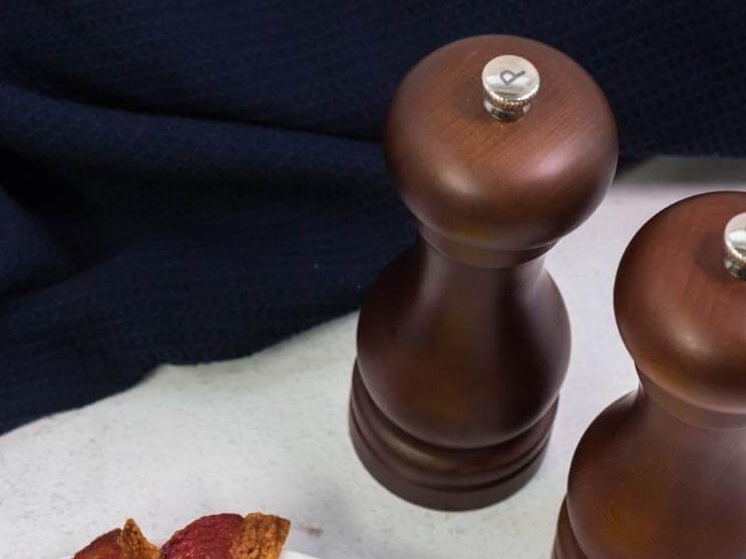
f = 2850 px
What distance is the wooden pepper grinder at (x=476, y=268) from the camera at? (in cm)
It's roughly 87.1 centimetres from the lens.
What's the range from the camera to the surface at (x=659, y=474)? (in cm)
Roughly 85.8 centimetres.
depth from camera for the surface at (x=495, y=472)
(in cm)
94.8 centimetres, roughly.
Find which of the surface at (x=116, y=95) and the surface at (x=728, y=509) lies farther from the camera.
The surface at (x=116, y=95).
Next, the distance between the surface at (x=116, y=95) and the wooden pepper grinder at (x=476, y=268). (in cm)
Close to 20.3 centimetres.
